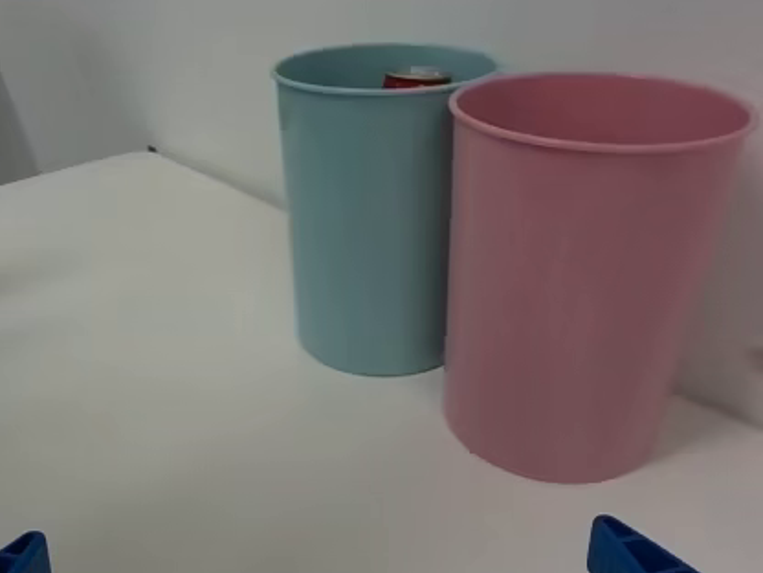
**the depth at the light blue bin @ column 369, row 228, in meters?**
approximately 0.499 m

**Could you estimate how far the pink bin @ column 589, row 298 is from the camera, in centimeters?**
approximately 38.8 cm

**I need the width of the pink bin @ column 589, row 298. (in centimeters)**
approximately 14.2 cm

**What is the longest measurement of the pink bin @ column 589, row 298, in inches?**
approximately 10.3 in

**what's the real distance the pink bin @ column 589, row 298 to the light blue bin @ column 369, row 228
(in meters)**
approximately 0.165 m

